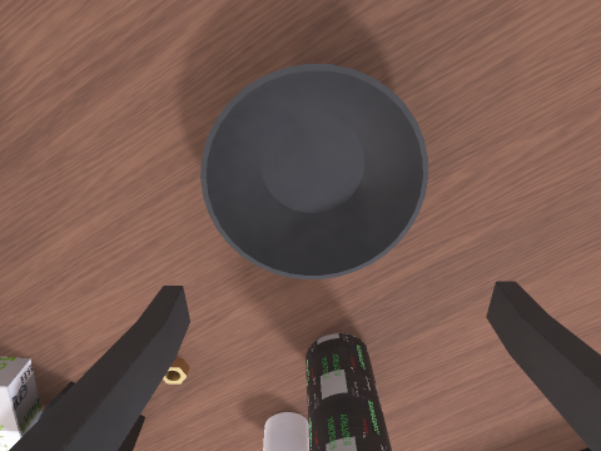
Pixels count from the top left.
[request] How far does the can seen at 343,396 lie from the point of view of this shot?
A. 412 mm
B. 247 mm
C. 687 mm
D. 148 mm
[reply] B
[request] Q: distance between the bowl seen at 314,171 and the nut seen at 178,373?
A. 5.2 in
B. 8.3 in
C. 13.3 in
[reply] B
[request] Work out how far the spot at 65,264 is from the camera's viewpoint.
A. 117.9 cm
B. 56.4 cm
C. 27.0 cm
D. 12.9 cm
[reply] C
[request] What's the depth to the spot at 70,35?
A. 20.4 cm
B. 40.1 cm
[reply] A
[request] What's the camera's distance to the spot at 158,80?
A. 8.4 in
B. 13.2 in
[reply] A
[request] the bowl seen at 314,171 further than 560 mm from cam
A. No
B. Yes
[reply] A
